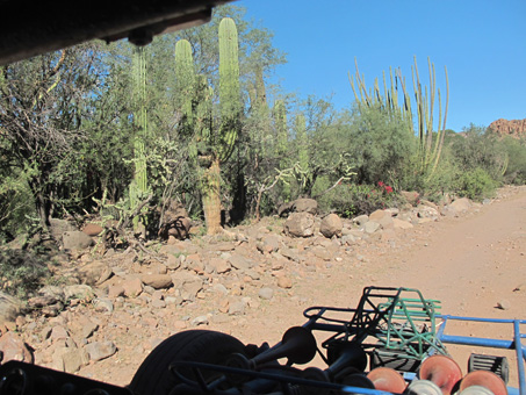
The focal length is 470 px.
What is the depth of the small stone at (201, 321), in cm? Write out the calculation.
Edges: (191, 322), (208, 320)
Real size ≈ 26.0 cm
Size in the image = √((208 − 191)² + (322 − 320)²) = 17 px
Distance from the camera = focal length × real size ÷ size in the image = 470 × 26.0 ÷ 17 = 718.8 cm
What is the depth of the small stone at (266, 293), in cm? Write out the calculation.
Edges: (258, 293), (273, 293)
Real size ≈ 28.3 cm
Size in the image = 273 − 258 = 15 px
Distance from the camera = focal length × real size ÷ size in the image = 470 × 28.3 ÷ 15 = 886.7 cm
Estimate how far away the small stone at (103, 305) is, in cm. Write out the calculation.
Edges: (93, 303), (113, 305)
Real size ≈ 30.4 cm
Size in the image = √((113 − 93)² + (305 − 303)²) = 20 px
Distance from the camera = focal length × real size ÷ size in the image = 470 × 30.4 ÷ 20 = 714.4 cm
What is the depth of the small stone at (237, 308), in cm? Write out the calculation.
Edges: (229, 307), (246, 307)
Real size ≈ 28.6 cm
Size in the image = 246 − 229 = 17 px
Distance from the camera = focal length × real size ÷ size in the image = 470 × 28.6 ÷ 17 = 790.7 cm
